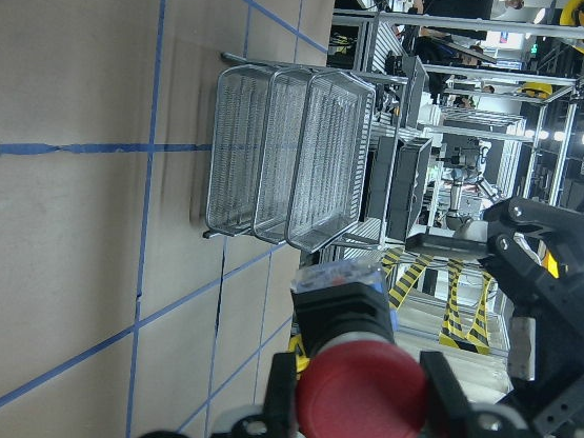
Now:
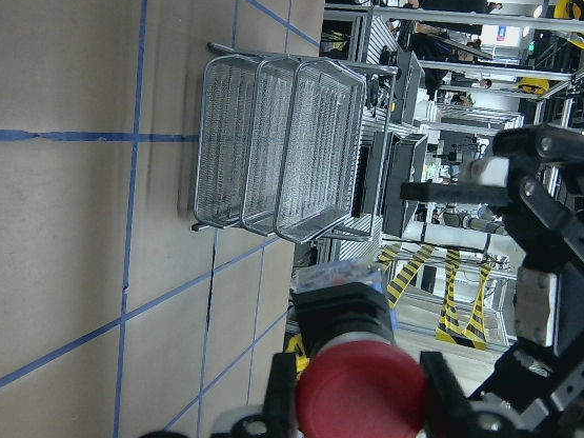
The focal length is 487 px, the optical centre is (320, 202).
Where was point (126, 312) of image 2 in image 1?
[140, 319]
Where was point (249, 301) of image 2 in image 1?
[257, 306]
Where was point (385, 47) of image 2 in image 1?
[390, 52]
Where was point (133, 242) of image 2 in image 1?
[147, 251]
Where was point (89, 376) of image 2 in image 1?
[104, 383]
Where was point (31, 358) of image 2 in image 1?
[49, 367]
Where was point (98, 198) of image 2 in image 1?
[115, 208]
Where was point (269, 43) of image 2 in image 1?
[279, 51]
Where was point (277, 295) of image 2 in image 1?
[283, 301]
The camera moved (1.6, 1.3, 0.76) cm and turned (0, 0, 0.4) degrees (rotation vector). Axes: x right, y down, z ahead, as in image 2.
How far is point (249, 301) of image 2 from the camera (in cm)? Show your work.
Same point in image 1: (257, 306)
Lens distortion: small
With the camera's turn undone = (257, 306) rotated by (0, 0, -0.4) degrees = (258, 306)
Disparity in x = 258 - 249 = 9 px, too small to triangulate
Depth ≈ 107.7 cm
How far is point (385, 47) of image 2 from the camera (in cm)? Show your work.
Same point in image 1: (390, 52)
Lens distortion: small
With the camera's turn undone = (390, 52) rotated by (0, 0, -0.4) degrees = (389, 52)
Disparity in y = 52 - 47 = 5 px, too small to triangulate
Depth ≈ 170.5 cm
